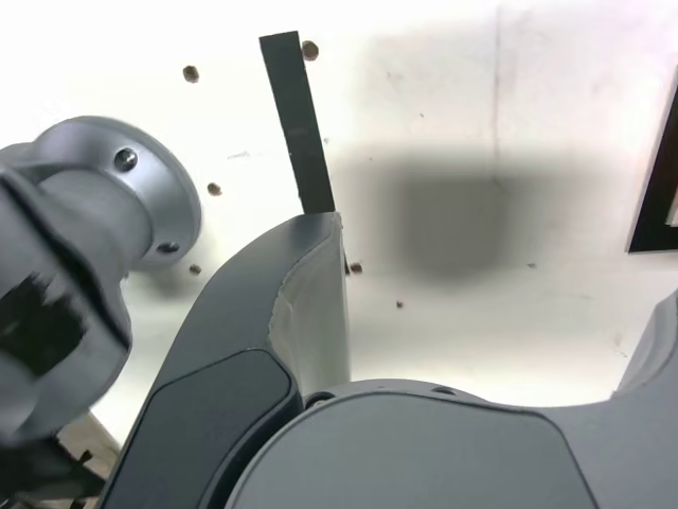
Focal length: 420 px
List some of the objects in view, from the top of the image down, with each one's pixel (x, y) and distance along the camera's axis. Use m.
1. black strip: [283, 57]; 0.204 m
2. black strip: [652, 232]; 0.236 m
3. black strip: [71, 261]; 0.187 m

